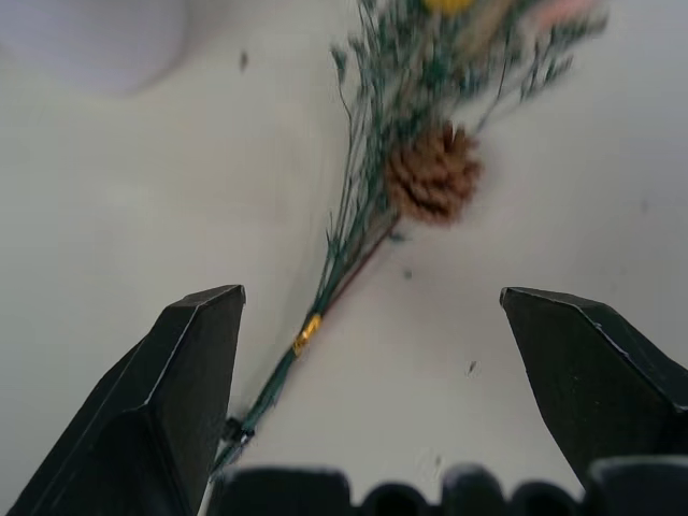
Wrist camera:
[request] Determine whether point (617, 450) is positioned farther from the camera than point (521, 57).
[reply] no
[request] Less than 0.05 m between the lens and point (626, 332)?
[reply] no
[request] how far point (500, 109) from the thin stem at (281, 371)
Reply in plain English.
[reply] The distance is about 0.158 m.
